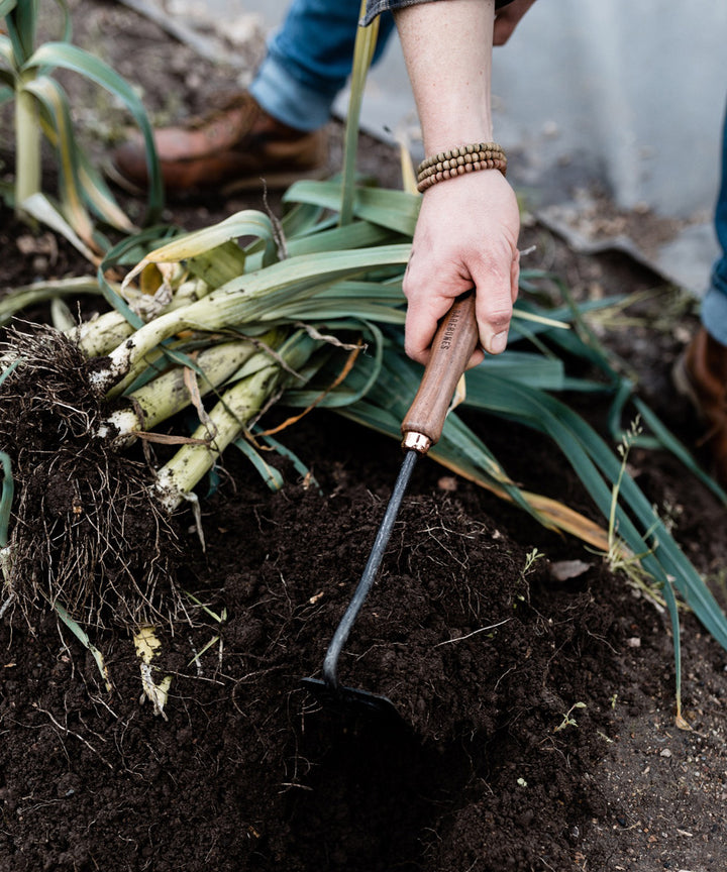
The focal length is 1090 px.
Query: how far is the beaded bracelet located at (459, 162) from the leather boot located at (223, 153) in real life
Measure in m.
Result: 0.580m
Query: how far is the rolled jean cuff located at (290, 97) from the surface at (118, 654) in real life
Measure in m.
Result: 0.724m
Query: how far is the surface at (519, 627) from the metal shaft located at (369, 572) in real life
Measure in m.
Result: 0.159m
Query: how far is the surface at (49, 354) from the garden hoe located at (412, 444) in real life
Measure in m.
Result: 0.298m
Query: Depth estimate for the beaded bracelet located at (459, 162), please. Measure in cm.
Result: 80.8cm
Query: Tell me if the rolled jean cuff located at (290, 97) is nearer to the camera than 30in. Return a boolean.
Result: false
